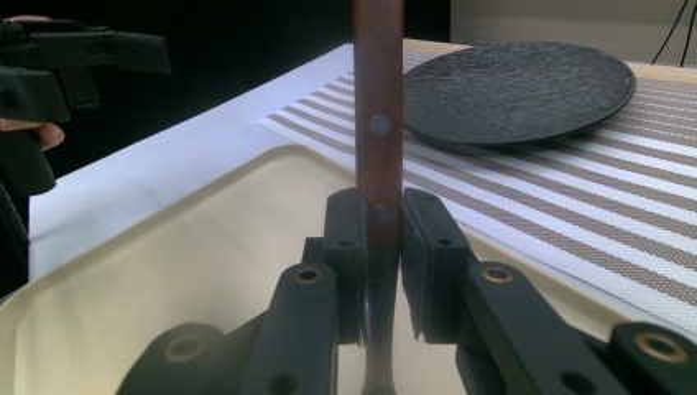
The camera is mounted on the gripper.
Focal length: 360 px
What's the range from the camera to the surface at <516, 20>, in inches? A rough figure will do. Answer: 55 inches
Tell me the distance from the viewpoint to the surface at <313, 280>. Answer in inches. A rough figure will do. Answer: 3 inches
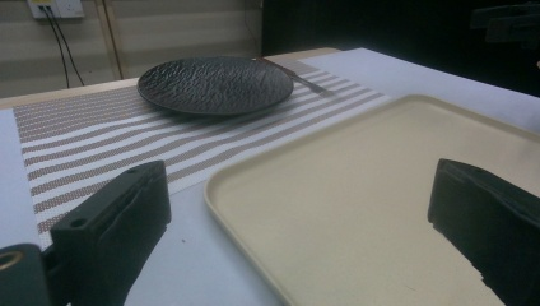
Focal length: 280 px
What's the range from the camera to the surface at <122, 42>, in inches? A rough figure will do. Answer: 53 inches
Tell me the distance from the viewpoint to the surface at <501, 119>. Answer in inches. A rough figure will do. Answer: 15 inches
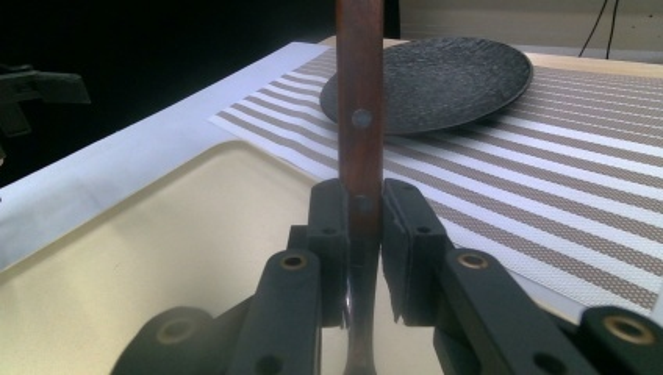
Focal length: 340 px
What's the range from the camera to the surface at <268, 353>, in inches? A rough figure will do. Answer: 2 inches
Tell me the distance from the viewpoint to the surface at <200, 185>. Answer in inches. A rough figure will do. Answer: 13 inches
